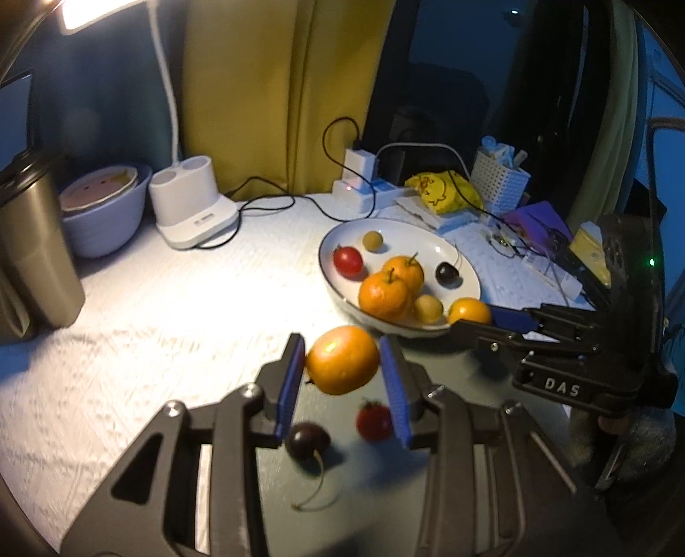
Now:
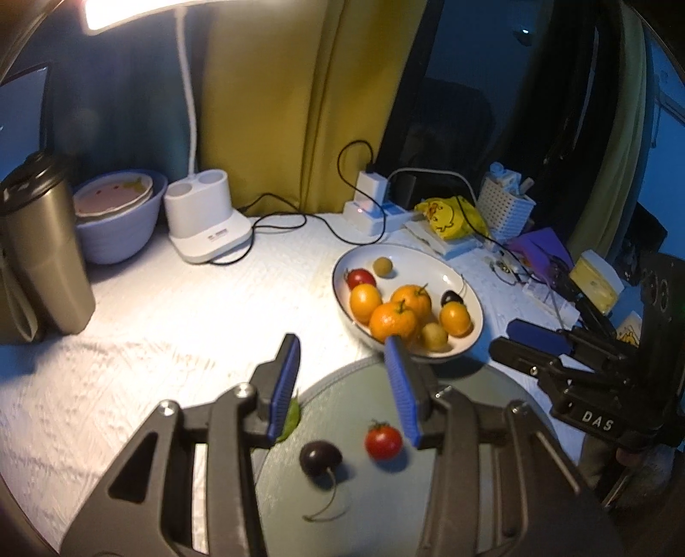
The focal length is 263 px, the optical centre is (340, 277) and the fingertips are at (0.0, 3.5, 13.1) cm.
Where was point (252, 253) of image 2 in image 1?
[239, 235]
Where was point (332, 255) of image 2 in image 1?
[320, 233]
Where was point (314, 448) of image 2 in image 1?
[299, 430]
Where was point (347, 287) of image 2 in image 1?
[335, 263]
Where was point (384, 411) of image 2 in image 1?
[375, 390]
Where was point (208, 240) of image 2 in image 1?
[195, 225]
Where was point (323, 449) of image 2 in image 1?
[310, 430]
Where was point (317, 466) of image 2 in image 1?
[303, 449]
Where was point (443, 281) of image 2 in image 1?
[436, 252]
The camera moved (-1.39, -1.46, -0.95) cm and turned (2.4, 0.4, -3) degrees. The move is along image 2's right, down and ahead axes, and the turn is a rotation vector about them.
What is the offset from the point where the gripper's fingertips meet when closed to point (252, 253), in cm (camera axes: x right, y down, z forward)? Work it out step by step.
Match in image 1: (239, 235)
Lens distortion: too large to triangulate
Estimated depth ≈ 31.6 cm
Right of the camera ≈ -11.0 cm
Down from the camera ≈ -3.0 cm
From the fingertips = (right, down, depth) − fingertips = (-11.0, -3.0, 31.6) − (0.0, 3.5, 13.1) = (-11.0, -6.5, 18.5) cm
Between the fingers? no
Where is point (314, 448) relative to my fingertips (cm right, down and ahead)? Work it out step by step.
Match in image 1: (299, 430)
Lens distortion: too large to triangulate
Estimated depth ≈ 14.0 cm
Right of the camera ≈ -1.7 cm
Down from the camera ≈ 10.8 cm
From the fingertips = (right, down, depth) − fingertips = (-1.7, 10.8, 14.0) − (0.0, 3.5, 13.1) = (-1.7, 7.3, 0.9) cm
Between the fingers? no
